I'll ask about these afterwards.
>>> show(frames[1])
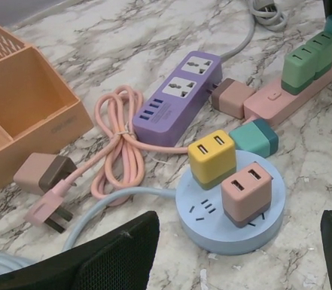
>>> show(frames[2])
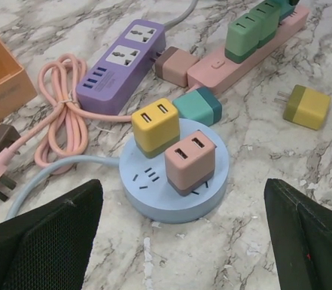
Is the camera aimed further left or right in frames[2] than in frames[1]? Right
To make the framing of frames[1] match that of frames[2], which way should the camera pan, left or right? Right
